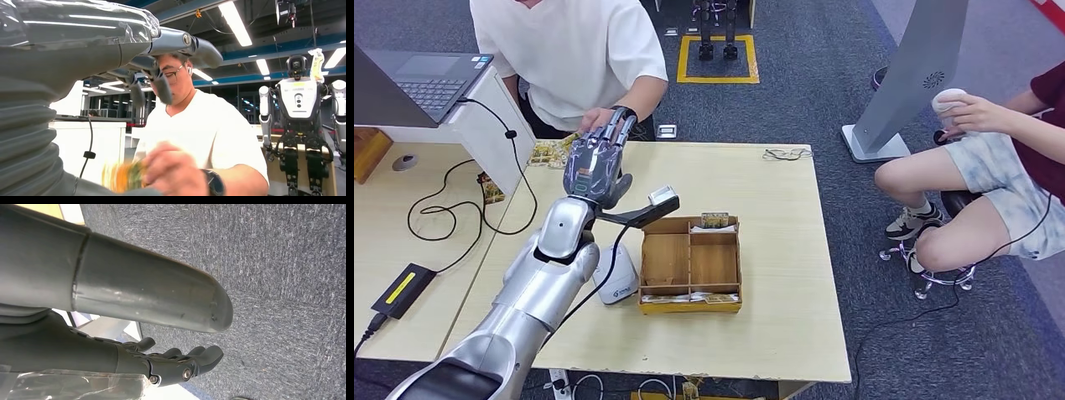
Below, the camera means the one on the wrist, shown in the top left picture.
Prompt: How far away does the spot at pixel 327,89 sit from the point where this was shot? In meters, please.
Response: 1.48

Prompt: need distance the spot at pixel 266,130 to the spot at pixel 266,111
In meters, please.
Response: 0.18

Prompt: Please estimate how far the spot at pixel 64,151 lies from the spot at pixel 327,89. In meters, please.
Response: 1.91

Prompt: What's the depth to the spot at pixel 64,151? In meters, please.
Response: 0.39

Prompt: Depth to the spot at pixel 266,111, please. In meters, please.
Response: 1.71

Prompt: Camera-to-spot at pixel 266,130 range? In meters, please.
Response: 1.72

